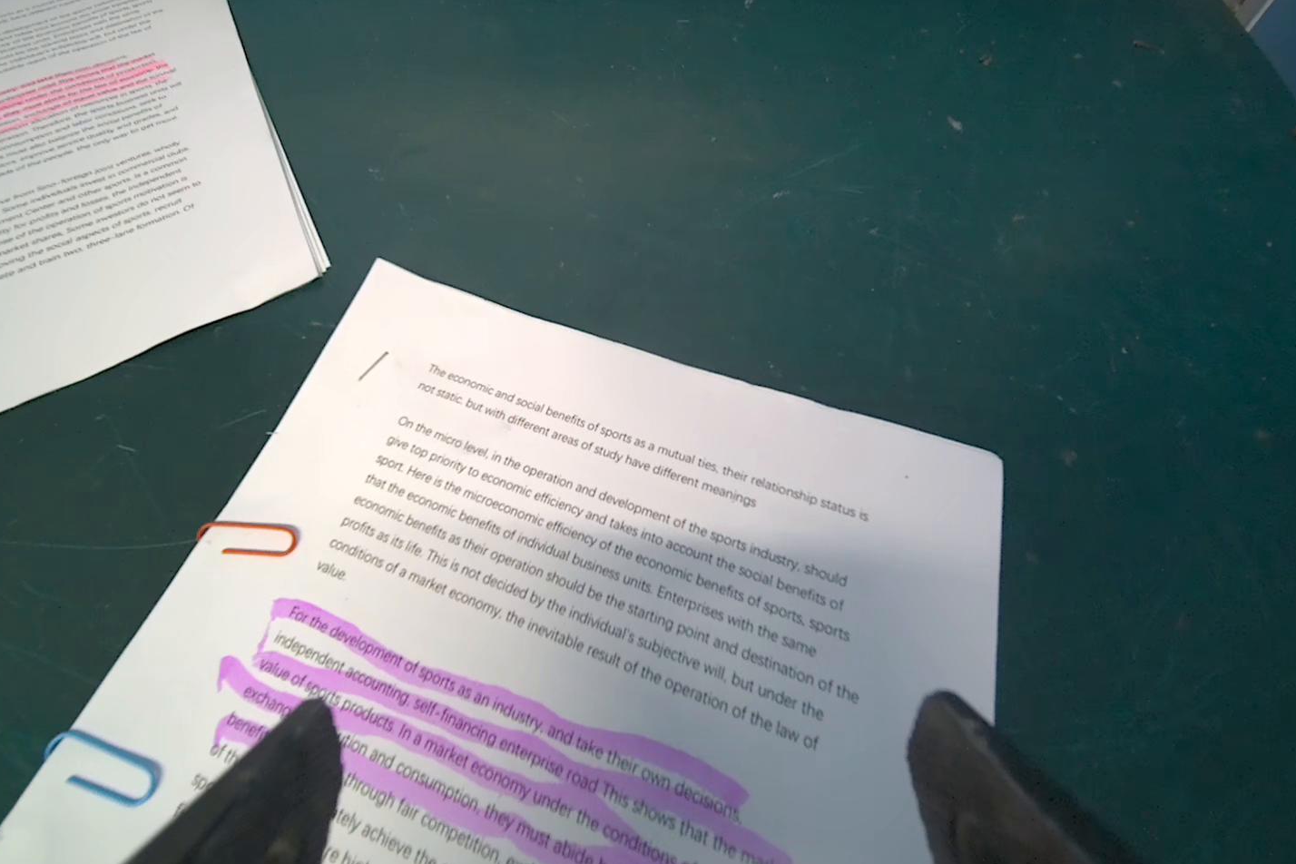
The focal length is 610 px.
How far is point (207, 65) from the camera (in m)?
0.305
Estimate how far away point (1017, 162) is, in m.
0.253
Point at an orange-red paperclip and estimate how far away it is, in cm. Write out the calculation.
Position in the image: (250, 540)
Edge pixels: (198, 536), (299, 541)
Size in the image = sqrt((299 - 198)^2 + (541 - 536)^2) = 101 px
Real size ≈ 3.1 cm
Depth = focal length * real size / size in the image = 610 * 3.1 / 101 = 18.7 cm
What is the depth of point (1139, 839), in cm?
13.8
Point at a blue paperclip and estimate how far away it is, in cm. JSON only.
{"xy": [104, 768], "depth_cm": 15.0}
